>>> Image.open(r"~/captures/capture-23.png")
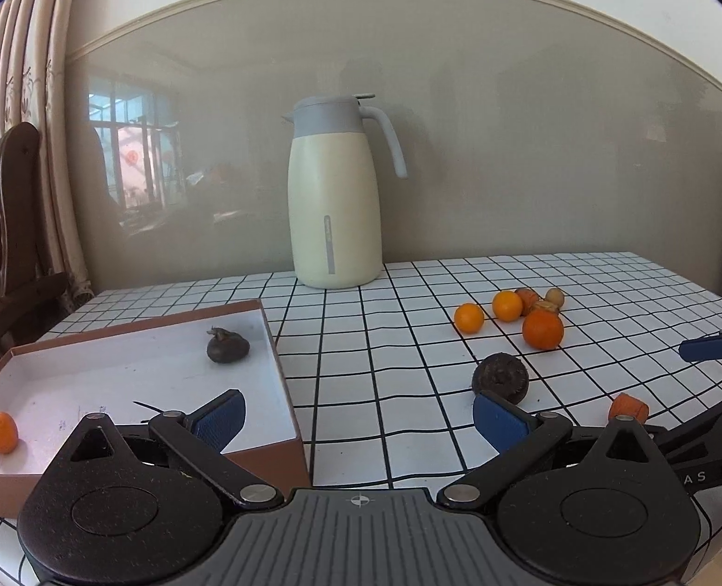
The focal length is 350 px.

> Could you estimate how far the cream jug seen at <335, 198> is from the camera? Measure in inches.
17.7 inches
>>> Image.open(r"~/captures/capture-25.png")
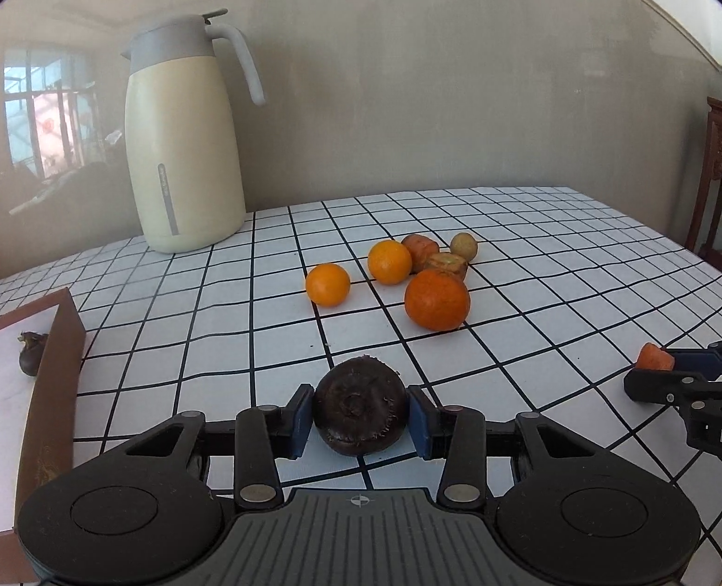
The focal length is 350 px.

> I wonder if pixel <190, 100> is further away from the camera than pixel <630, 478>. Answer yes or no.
yes
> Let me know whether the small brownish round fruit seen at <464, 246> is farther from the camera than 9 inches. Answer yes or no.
yes
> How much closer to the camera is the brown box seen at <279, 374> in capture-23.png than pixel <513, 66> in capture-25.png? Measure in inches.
9.4 inches
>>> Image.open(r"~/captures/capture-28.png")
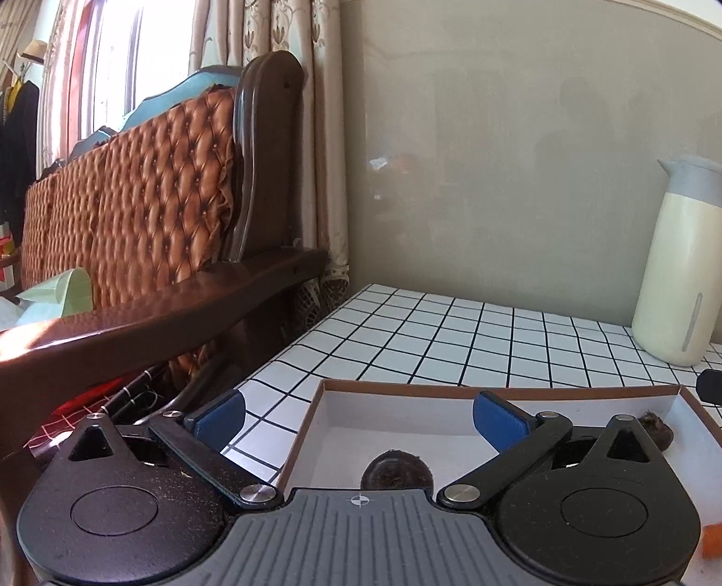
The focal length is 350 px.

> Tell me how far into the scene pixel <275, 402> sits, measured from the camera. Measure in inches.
11.6 inches
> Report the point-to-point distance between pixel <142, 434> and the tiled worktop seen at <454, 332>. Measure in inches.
15.4 inches
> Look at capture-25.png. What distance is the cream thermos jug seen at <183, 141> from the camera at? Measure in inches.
11.8 inches
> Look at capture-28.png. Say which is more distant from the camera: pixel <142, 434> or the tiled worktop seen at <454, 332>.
the tiled worktop seen at <454, 332>
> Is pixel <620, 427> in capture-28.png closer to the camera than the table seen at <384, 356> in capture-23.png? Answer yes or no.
yes
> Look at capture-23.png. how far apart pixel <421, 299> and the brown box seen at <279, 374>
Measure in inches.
10.1 inches
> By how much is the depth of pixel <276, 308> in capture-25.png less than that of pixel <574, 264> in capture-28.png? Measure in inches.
8.6 inches
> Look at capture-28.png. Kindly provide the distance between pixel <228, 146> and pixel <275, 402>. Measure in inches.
14.6 inches
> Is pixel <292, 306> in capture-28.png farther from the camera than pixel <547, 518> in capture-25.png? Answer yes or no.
yes
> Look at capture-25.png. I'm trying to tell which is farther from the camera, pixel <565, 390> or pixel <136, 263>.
pixel <136, 263>
